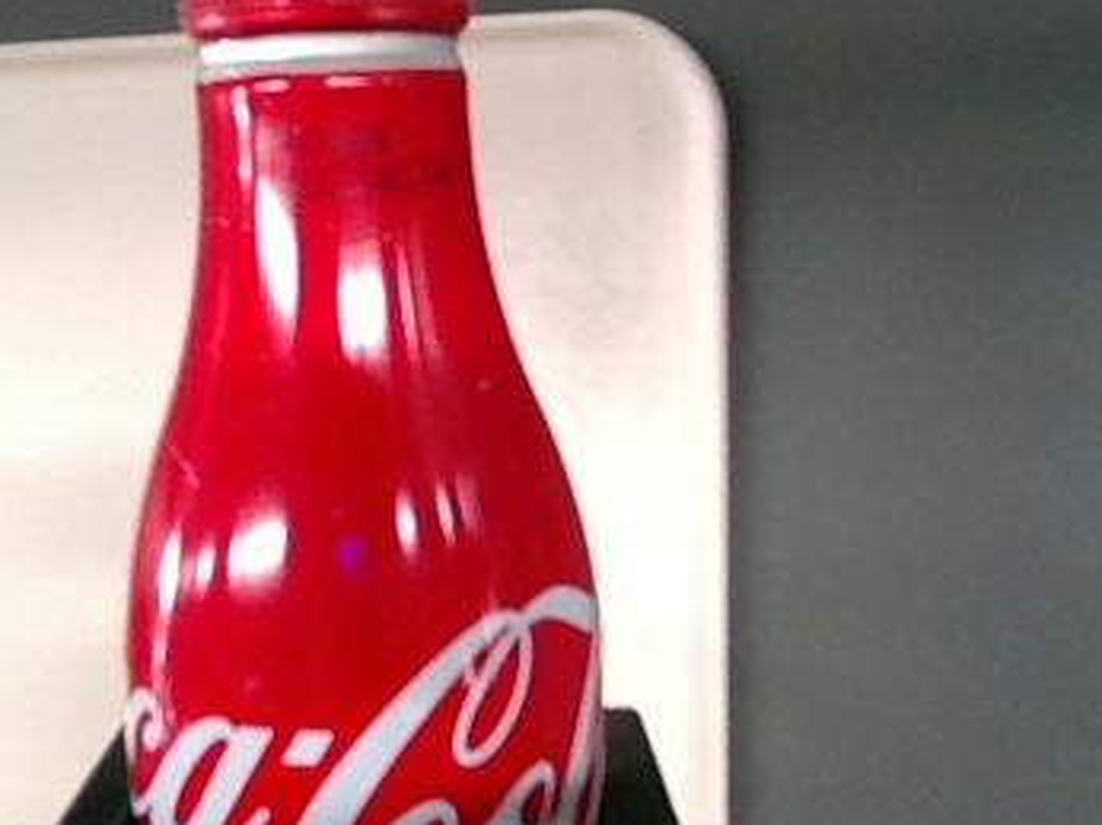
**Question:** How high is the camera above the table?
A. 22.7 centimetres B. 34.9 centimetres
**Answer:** B. 34.9 centimetres

